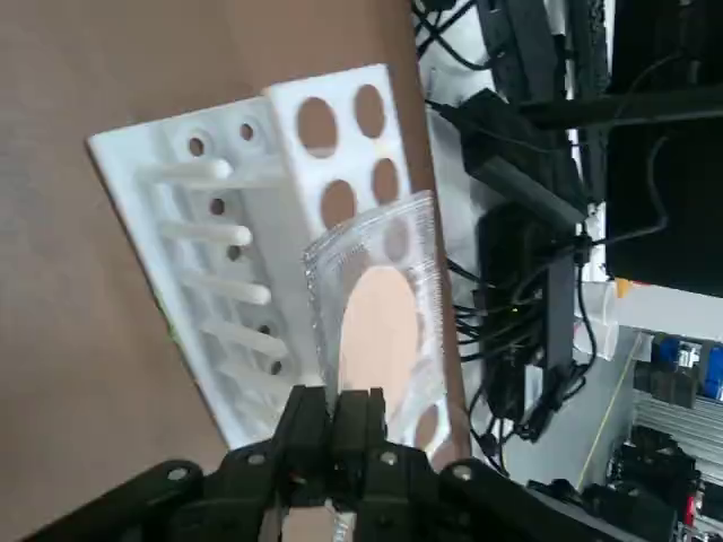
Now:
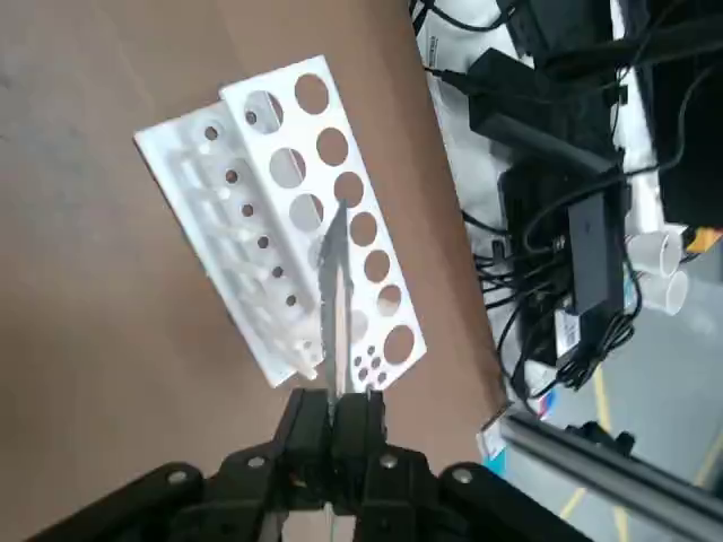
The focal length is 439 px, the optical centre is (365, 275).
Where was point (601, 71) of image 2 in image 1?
[576, 126]
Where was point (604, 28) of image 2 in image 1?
[559, 86]
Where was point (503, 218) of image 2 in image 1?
[478, 265]
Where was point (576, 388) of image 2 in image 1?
[532, 441]
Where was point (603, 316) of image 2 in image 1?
[561, 368]
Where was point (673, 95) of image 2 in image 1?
[629, 157]
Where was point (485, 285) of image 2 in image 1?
[460, 336]
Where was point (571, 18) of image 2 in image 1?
[547, 71]
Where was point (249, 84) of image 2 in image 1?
[301, 85]
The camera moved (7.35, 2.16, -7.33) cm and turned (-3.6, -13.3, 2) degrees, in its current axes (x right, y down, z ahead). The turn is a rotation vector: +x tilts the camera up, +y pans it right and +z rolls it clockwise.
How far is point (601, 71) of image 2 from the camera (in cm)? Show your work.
Same point in image 1: (576, 126)
Lens distortion: small
Corrected for the turn = (576, 126) rotated by (3.6, 13.3, -2) degrees = (721, 57)
Disparity in x = 721 - 601 = 120 px
Pixels from centre = 721 - 365 = 356 px
Depth = (focal length * move right - pixels from centre * move ahead) / disparity = (439 * 7.35 - 356 * (-7.33)) / 120 = (3226.65 - (-2609.48)) / 120 = 5836.13 / 120 = 48.6 cm
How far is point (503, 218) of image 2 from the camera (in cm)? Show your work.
Same point in image 1: (478, 265)
Lens distortion: small
Corrected for the turn = (478, 265) rotated by (3.6, 13.3, -2) degrees = (596, 229)
Disparity in x = 596 - 503 = 93 px
Pixels from centre = 596 - 365 = 231 px
Depth = (focal length * move right - pixels from centre * move ahead) / disparity = (439 * 7.35 - 231 * (-7.33)) / 93 = (3226.65 - (-1693.23)) / 93 = 4919.88 / 93 = 52.9 cm
